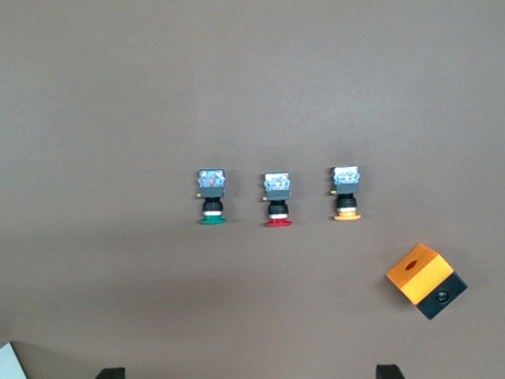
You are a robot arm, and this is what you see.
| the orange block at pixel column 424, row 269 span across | 7 cm |
